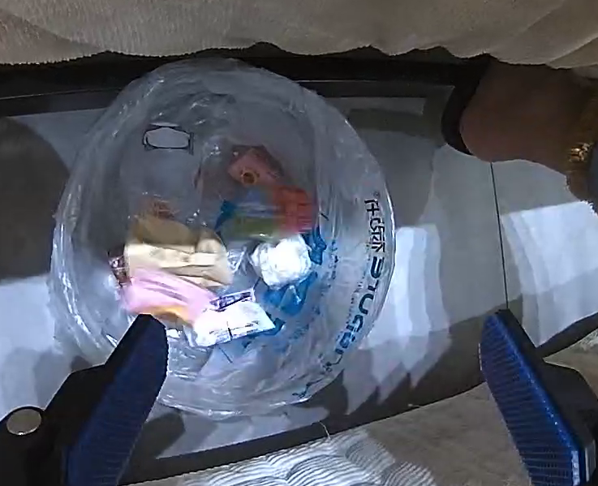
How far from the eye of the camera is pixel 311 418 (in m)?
0.498

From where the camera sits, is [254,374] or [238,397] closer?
[238,397]

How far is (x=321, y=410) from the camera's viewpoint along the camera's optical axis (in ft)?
1.650

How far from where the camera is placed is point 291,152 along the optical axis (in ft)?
1.393

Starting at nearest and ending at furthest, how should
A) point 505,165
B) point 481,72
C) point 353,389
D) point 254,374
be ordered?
point 254,374 → point 481,72 → point 353,389 → point 505,165

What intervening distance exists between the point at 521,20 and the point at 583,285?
630 millimetres

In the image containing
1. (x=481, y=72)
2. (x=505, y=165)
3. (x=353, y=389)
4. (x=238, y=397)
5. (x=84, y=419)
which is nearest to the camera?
(x=84, y=419)

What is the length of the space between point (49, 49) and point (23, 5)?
3.4 cm

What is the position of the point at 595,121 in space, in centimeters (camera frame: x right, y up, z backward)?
(22.0, 8.7, -31.8)

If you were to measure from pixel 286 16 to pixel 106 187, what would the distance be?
0.258 meters

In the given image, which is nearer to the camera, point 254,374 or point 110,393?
point 110,393

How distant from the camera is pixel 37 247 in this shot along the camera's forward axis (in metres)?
0.422

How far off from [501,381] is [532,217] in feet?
1.922

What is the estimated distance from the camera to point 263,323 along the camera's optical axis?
45.3cm

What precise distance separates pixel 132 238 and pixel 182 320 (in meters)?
0.083

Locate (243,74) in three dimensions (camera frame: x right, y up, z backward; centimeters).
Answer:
(-3.9, 11.5, -32.9)

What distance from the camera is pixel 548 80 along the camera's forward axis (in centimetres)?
36.3

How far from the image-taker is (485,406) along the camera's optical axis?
401 mm

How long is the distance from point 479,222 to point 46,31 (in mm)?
552

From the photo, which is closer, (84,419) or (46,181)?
(84,419)

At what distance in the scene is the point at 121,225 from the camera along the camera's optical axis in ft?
1.300

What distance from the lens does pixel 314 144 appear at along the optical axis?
1.269 ft

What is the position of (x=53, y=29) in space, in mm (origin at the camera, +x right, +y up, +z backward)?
(-71, 59, -121)
